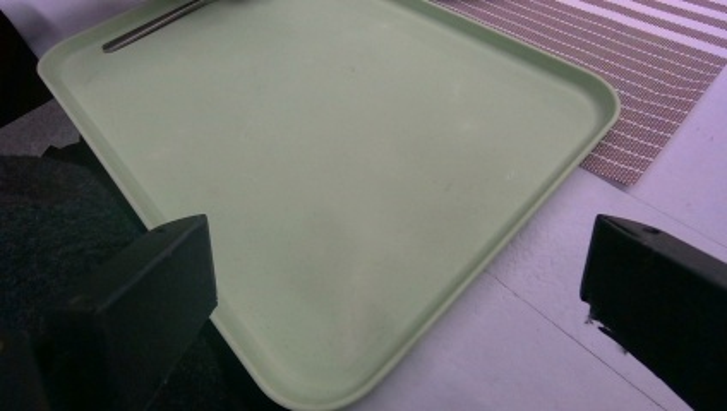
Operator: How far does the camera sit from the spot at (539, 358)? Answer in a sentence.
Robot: Looking through the camera, the spot at (539, 358) is about 16.6 cm away.
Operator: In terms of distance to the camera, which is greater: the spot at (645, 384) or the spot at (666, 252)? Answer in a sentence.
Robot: Between the spot at (666, 252) and the spot at (645, 384), the one that lies farther from the camera is the spot at (645, 384).
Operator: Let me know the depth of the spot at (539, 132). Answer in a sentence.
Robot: The spot at (539, 132) sits 23.3 cm from the camera.
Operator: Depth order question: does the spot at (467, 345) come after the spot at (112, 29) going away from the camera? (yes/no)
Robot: No
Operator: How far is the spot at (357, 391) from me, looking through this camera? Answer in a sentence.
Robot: Measured from the camera, the spot at (357, 391) is 15.8 cm away.
